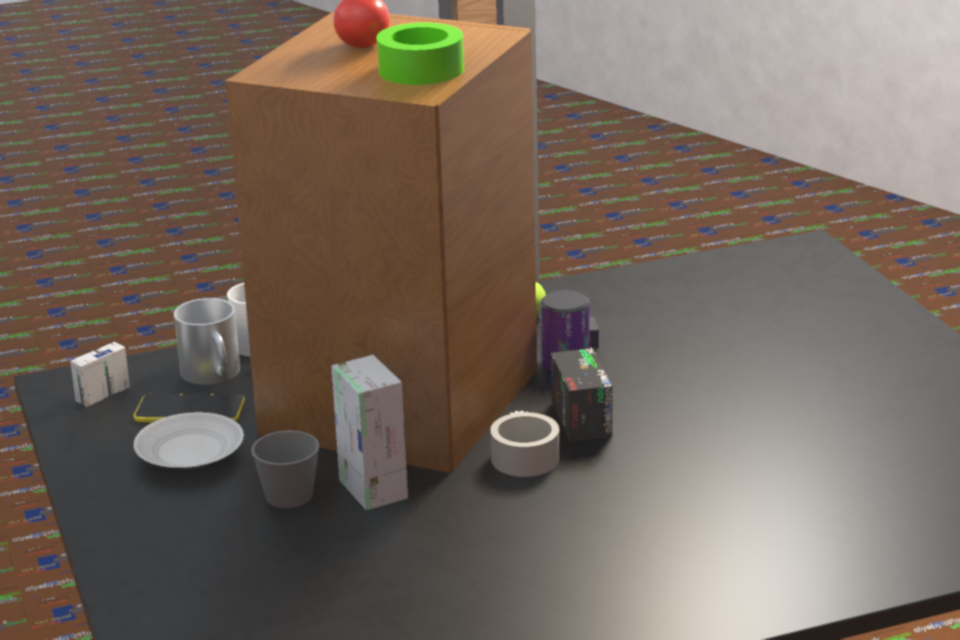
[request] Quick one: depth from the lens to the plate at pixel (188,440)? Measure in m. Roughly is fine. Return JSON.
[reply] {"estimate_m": 2.8}
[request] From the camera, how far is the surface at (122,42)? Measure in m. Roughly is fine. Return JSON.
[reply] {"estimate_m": 6.7}
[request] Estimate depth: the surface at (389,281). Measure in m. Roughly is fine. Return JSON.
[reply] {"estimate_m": 2.6}
